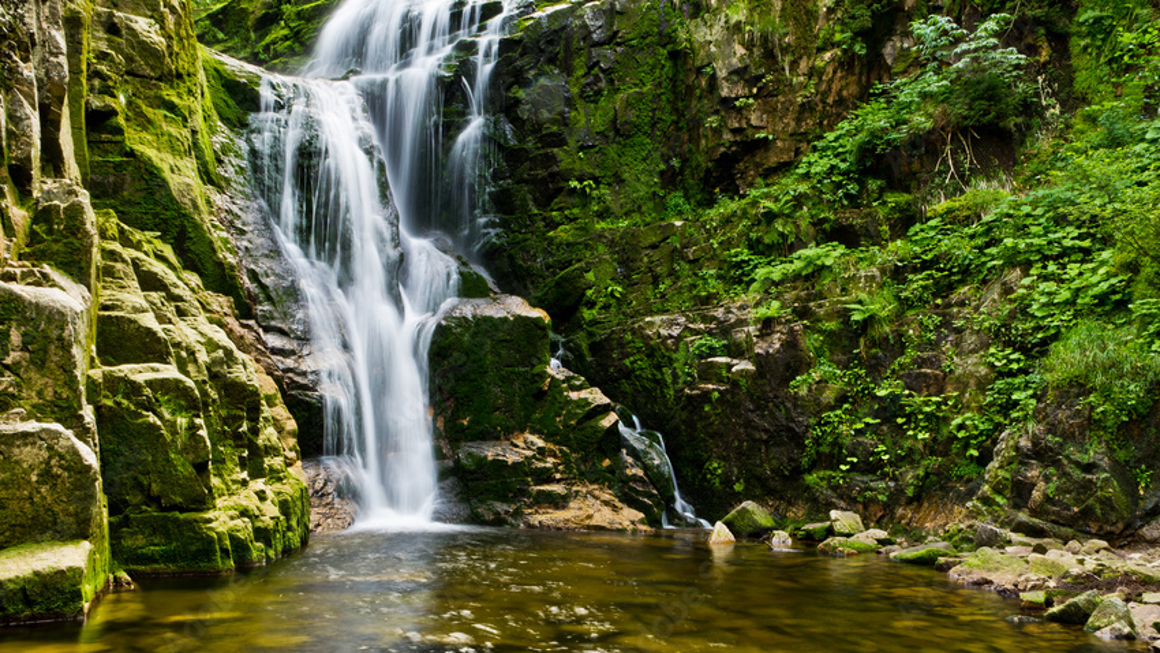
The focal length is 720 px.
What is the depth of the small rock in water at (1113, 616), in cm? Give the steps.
Opposite edges: (1084, 626), (1134, 626)
Physical size ≈ 36.4 cm
Apparent size = 1134 - 1084 = 50 px
Depth = focal length · physical size / apparent size = 720 · 36.4 / 50 = 524.2 cm
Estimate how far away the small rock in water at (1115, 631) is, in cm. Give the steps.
Opposite edges: (1093, 633), (1135, 633)
Physical size ≈ 29.0 cm
Apparent size = 1135 - 1093 = 42 px
Depth = focal length · physical size / apparent size = 720 · 29.0 / 42 = 497.1 cm
